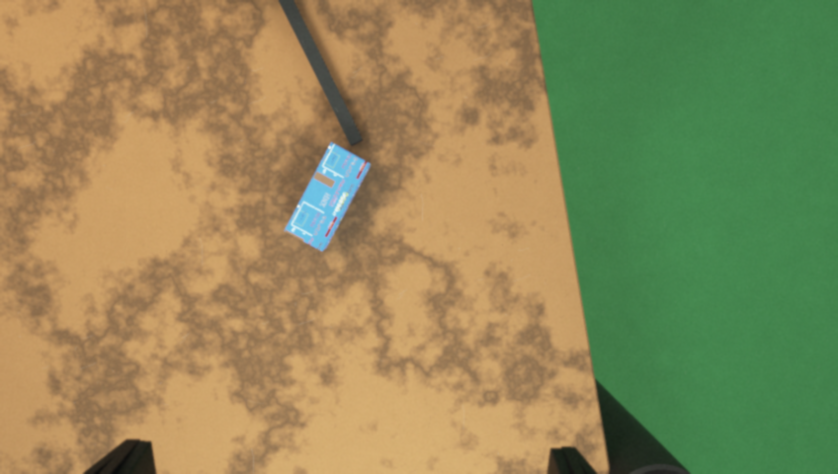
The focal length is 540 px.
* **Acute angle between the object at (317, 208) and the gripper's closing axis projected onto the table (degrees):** 63
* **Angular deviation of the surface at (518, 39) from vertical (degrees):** 90
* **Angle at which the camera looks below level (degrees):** 84
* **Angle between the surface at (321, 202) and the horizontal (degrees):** 0
